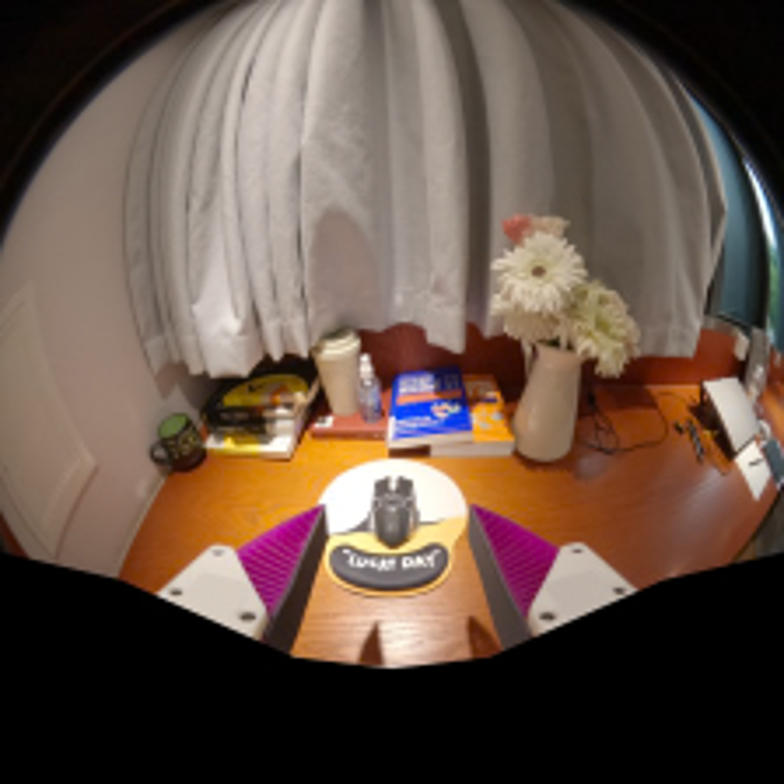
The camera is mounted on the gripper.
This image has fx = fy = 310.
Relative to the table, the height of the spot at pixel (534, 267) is 0.33 m.
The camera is 0.40 m above the table.
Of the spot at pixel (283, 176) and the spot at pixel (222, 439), the spot at pixel (283, 176) is higher.
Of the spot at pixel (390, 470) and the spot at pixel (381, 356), the spot at pixel (381, 356) is higher.
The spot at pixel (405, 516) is 0.04 m above the table.
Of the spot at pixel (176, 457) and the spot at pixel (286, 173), the spot at pixel (176, 457) is lower.
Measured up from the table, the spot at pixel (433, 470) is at 0.00 m.
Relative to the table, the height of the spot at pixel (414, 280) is 0.26 m.
